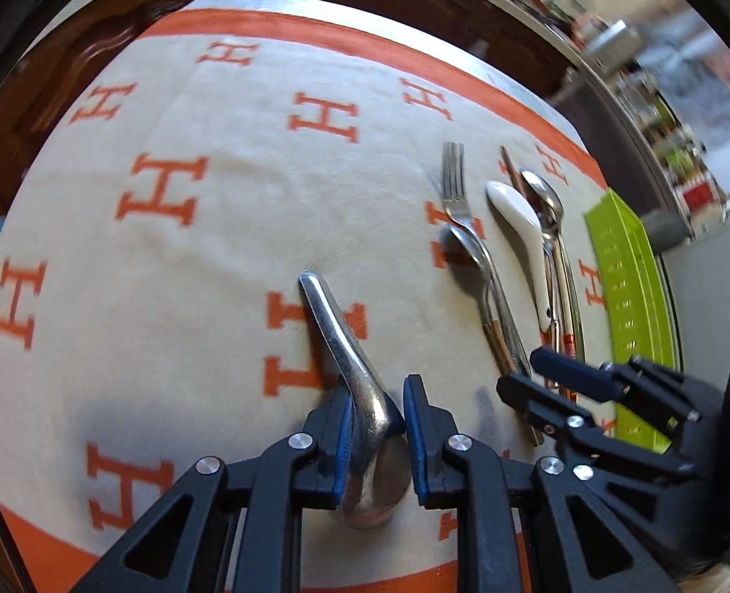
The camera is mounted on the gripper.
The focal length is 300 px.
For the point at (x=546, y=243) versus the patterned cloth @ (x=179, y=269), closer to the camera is the patterned cloth @ (x=179, y=269).
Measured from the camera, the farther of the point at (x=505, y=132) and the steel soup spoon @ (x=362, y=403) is the point at (x=505, y=132).
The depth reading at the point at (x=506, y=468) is 70 millimeters.
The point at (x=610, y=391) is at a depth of 113 millimeters.
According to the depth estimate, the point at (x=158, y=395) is 98 millimeters from the camera.
